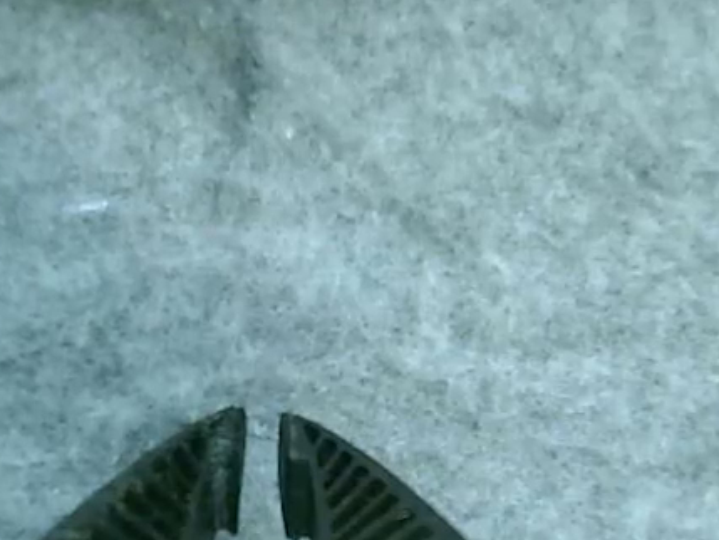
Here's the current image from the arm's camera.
What's the camera depth reading for point 170,5? Measure in centimetres. Digits only. Answer: 14
How far is point 222,215 from where the picture was taken? Measure in centimetres. Digits only. Answer: 13
Determine whether point 322,505 or point 406,277 is closer to the camera. Answer: point 322,505
Please tell me the depth of point 620,389 as seen from the camera. Measure in centimetres. Digits only. Answer: 14
Estimate the distance from the camera to point 228,428. Measure in centimetres. Digits only. Answer: 11
Could you estimate how far point 619,470 is from the camera? Measure in centimetres. Digits only. Answer: 14
Judging from the image, how far is point 222,215 from point 406,277? Measure in centimetres. Digits only. Answer: 4
